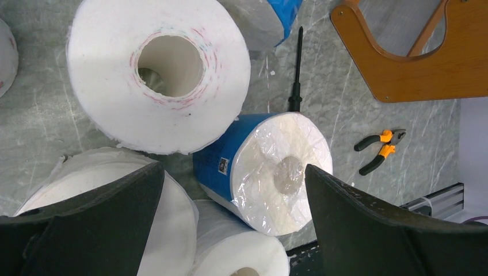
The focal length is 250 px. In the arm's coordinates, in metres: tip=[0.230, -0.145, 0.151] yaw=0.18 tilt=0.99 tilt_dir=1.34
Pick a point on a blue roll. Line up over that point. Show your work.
Blue roll: pixel (265, 172)
Going straight down, the gripper lands at: (170, 153)
Gap right in the picture ~ 0.051 m
Gap up in the picture ~ -0.011 m
Picture right, in the arm's axes = (cos(yaw), sin(yaw)) = (cos(0.18), sin(0.18)) = (0.984, 0.179)
Picture up, in the arm's axes = (-sin(yaw), cos(yaw)) = (-0.179, 0.984)
Move = gap right * picture right + gap up * picture up = 0.051 * (0.984, 0.179) + (-0.011) * (-0.179, 0.984) = (0.052, -0.002) m
Target = tip + move = (0.230, -0.145) + (0.052, -0.002) = (0.282, -0.147) m
Distance to move = sqrt(0.052**2 + (-0.002)**2) = 0.052 m
Lined up before moving (within 0.02 m)? 0.052 >= 0.02, so no
